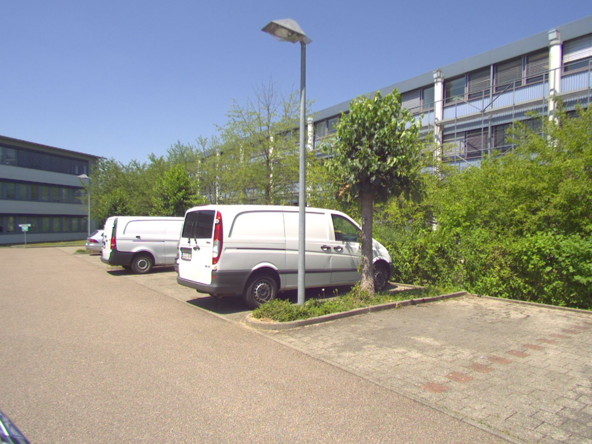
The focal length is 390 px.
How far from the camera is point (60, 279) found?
12.0 metres

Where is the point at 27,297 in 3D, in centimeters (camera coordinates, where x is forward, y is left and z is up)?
(880, 593, -164)

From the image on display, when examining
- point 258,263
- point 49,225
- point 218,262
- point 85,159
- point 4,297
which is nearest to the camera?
point 218,262

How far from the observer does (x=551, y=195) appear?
762 centimetres

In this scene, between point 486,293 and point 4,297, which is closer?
point 486,293

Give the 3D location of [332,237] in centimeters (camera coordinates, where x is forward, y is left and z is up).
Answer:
(804, -77, -31)

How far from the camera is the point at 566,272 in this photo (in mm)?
7070

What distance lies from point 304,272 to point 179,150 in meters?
31.4

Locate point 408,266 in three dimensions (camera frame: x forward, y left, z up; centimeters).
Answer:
(977, -284, -109)

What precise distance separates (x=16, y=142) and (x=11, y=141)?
437 millimetres

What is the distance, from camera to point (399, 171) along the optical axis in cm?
672

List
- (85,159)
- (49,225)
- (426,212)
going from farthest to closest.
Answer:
1. (85,159)
2. (49,225)
3. (426,212)

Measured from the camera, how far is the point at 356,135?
23.2 feet

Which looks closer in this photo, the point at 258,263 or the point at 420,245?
the point at 258,263

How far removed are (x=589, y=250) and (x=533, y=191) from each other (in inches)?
85.6

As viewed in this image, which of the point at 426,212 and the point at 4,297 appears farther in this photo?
the point at 426,212

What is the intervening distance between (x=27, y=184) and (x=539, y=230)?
45348 mm

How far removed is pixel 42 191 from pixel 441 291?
45.1m

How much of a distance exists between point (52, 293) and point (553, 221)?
11305 millimetres

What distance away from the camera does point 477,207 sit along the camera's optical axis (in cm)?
993

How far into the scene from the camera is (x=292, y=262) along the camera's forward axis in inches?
289

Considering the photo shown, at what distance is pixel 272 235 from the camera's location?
716cm

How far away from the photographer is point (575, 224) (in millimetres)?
7359
